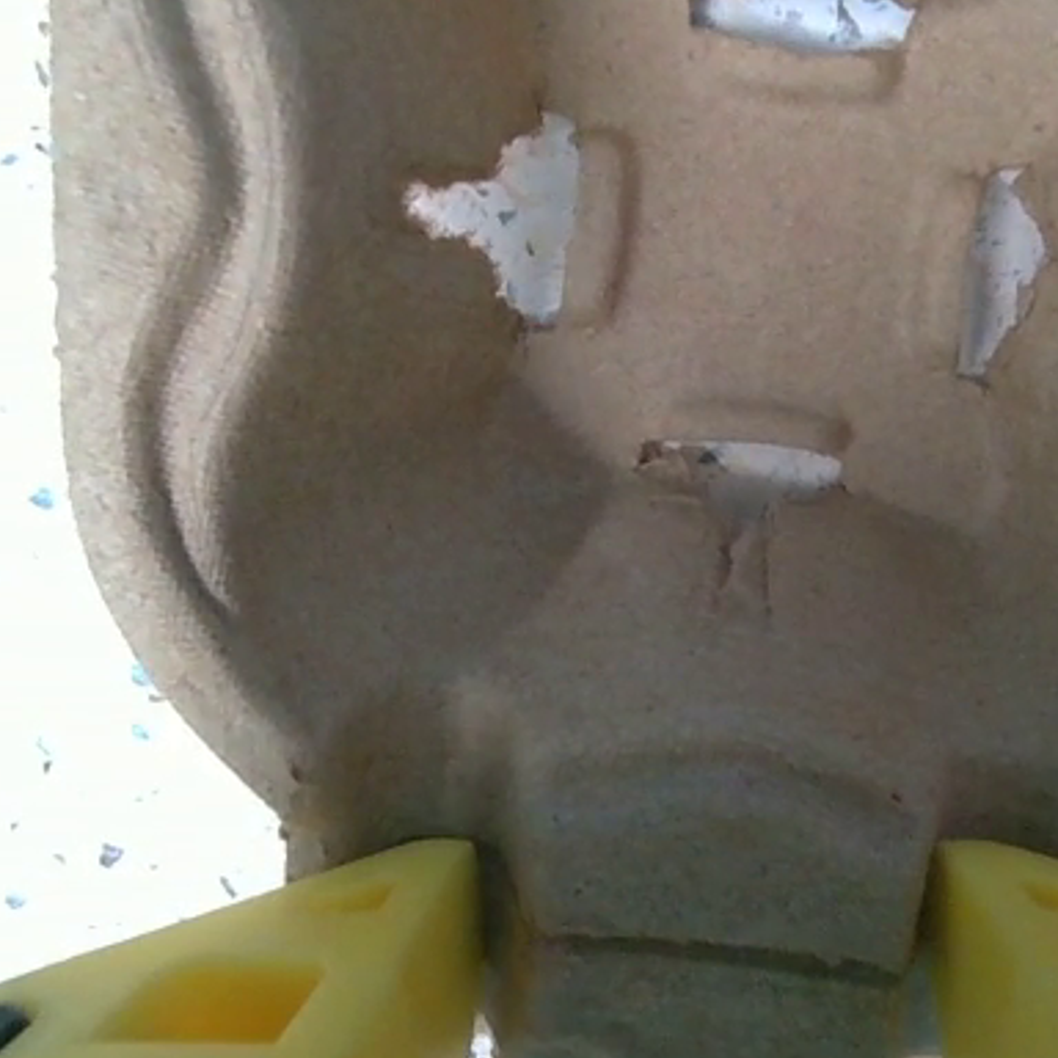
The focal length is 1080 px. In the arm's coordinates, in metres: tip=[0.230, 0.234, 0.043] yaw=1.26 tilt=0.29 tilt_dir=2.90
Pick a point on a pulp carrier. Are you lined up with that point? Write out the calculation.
Pulp carrier: at (767, 373)
Going straight down, the gripper lands at: (703, 893)
Offset right in the picture ≈ 0.007 m
Offset up in the picture ≈ 0.043 m
Picture right, in the arm's axes = (cos(yaw), sin(yaw)) = (cos(1.26), sin(1.26)) = (0.306, 0.952)
Picture up, in the arm's axes = (-sin(yaw), cos(yaw)) = (-0.952, 0.306)
Move = offset right * picture right + offset up * picture up = 0.007 * (0.306, 0.952) + 0.043 * (-0.952, 0.306) = (-0.039, 0.020) m
Target = tip + move = (0.230, 0.234) + (-0.039, 0.020) = (0.191, 0.254) m
Length of the move = sqrt((-0.039)^2 + 0.020^2) = 0.044 m
Lined up (within 0.02 m)? 0.044 >= 0.02, so no
